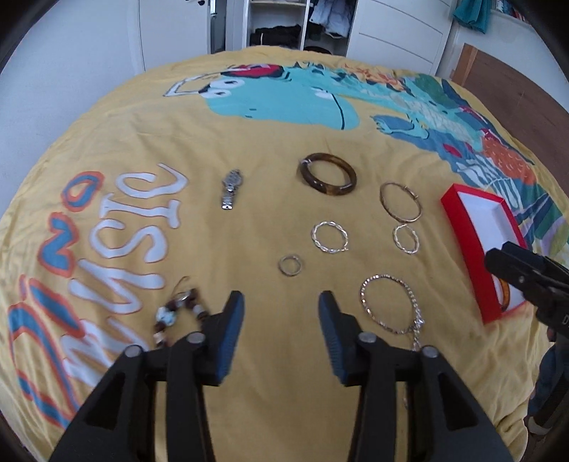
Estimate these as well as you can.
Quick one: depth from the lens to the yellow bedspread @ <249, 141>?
30.1 cm
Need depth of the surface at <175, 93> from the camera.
42.0 cm
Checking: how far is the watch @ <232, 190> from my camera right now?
25.0 cm
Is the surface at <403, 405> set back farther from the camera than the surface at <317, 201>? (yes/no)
no
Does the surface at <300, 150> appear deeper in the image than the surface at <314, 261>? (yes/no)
yes
